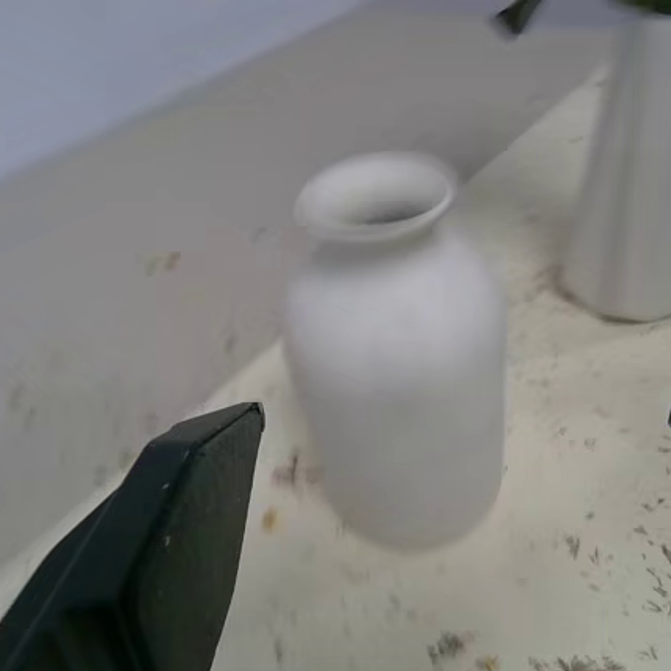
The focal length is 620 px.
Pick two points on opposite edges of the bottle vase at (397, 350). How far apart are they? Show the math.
Physical span ≈ 7.0 cm
Edges: (285, 350), (505, 350)
Span in pixels = 505 − 285 = 220 px
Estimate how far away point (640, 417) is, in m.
0.277
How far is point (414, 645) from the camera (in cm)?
21.2
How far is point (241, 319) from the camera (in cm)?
35.4
